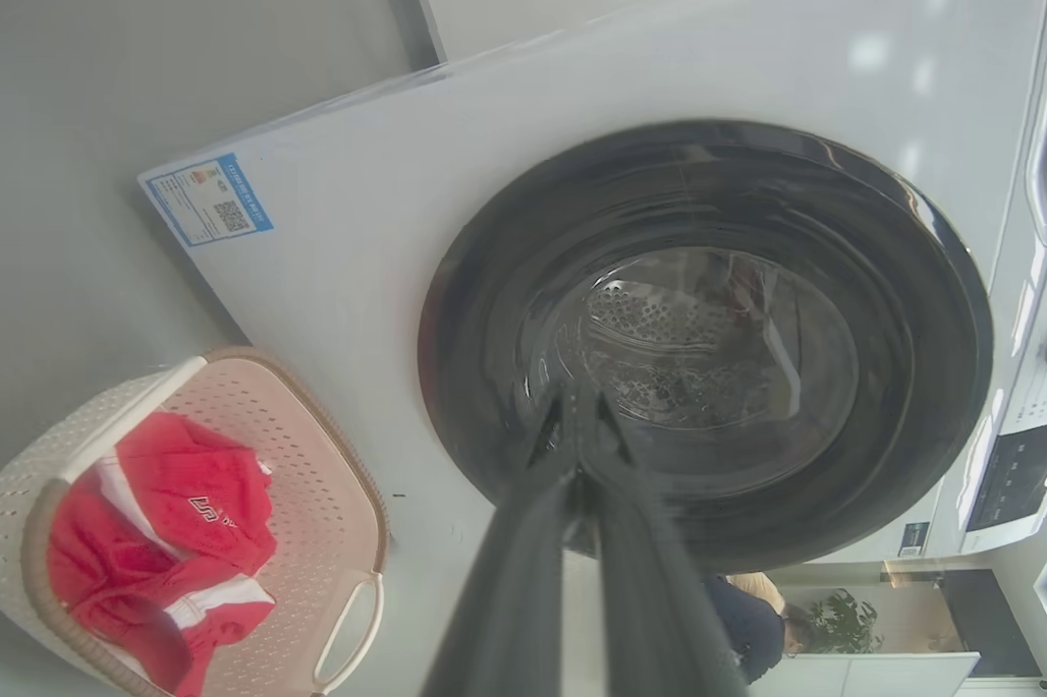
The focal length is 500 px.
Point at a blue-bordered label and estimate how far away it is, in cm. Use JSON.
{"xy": [208, 205], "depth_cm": 43.8}
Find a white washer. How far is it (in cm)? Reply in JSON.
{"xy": [915, 62], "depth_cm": 29.8}
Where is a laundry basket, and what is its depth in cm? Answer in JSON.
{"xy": [231, 390], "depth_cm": 44.0}
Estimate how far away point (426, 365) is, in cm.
45.8
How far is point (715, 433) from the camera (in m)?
0.509
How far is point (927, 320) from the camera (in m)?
0.353
